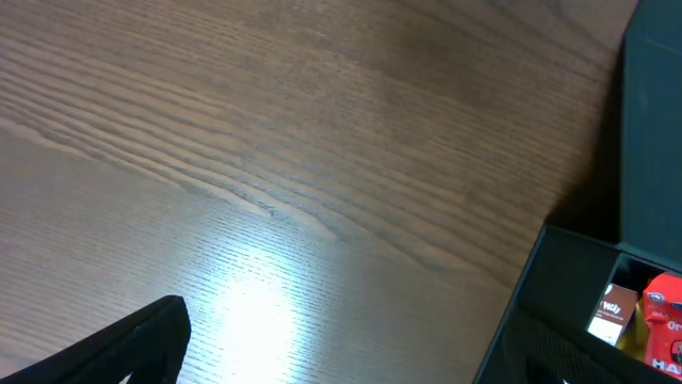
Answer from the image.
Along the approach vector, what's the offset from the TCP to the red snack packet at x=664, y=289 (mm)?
Estimated 132mm.

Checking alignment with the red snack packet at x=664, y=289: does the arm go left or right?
I'd say right.

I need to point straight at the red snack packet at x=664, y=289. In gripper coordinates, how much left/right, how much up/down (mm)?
It's 246mm to the right and 110mm down.

